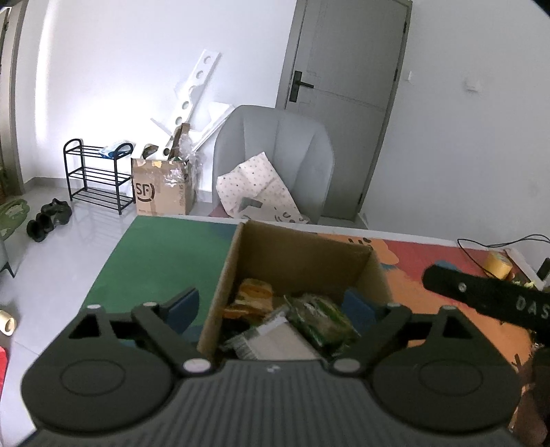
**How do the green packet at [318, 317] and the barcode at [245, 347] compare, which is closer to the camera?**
barcode

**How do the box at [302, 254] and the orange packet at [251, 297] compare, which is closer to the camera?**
orange packet

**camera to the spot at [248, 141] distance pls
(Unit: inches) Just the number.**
38

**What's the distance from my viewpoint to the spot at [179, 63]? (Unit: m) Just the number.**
1.42

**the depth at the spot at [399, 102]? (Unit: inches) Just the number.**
62

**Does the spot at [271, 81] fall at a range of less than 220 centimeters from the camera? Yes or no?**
yes

